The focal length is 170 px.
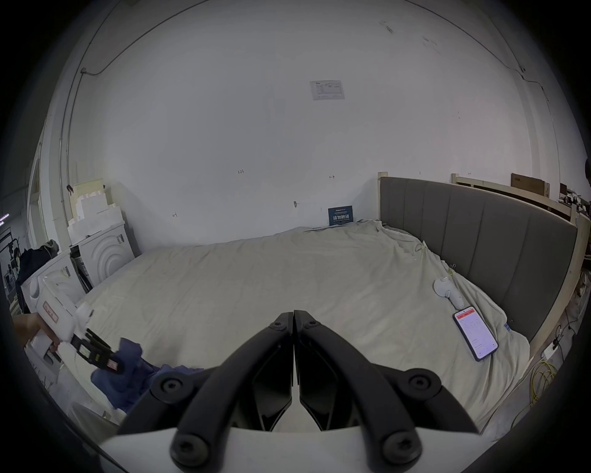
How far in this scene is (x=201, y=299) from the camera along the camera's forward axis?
565 mm

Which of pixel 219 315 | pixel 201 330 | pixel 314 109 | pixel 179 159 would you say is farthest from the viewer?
pixel 179 159

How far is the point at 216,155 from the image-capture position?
1071 mm

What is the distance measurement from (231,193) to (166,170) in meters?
0.622

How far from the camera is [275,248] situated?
0.943m

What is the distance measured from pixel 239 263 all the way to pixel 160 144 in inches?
47.73

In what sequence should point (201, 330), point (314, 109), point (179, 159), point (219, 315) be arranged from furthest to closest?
point (179, 159), point (314, 109), point (219, 315), point (201, 330)

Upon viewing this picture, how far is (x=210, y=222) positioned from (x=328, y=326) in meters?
1.158

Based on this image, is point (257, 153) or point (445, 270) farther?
point (257, 153)

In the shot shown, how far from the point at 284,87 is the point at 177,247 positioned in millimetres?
1471

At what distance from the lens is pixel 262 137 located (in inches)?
41.00

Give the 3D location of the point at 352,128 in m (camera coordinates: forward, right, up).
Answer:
(1.017, 0.392, 0.743)

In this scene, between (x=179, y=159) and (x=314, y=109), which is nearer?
(x=314, y=109)

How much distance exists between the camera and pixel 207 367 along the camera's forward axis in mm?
314

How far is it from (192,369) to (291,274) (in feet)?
1.558

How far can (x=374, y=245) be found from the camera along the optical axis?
2.481 feet

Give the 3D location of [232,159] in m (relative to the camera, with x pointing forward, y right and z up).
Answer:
(1.086, -0.442, 0.540)

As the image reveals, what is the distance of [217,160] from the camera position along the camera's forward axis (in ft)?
3.559

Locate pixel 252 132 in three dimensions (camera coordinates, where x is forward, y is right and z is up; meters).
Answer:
(1.026, -0.296, 0.708)

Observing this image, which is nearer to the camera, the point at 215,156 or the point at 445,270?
the point at 445,270

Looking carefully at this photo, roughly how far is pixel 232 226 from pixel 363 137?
1.146 metres

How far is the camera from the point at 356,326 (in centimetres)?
39.2

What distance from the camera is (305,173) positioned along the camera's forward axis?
112.9cm
